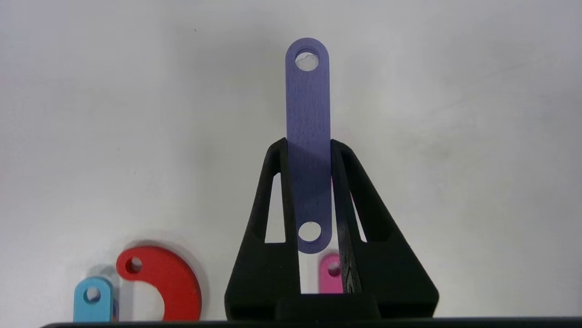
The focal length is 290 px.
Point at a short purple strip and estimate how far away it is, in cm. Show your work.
Pixel: (308, 113)
Edges: (288, 146), (330, 145)
Size in pixels = √((330 − 288)² + (146 − 145)²) = 42 px
Real size ≈ 1.7 cm
Distance from the camera = focal length × real size ÷ size in pixels = 290 × 1.7 ÷ 42 = 11.7 cm
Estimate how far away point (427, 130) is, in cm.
19.9
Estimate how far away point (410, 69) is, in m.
0.20
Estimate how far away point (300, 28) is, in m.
0.20
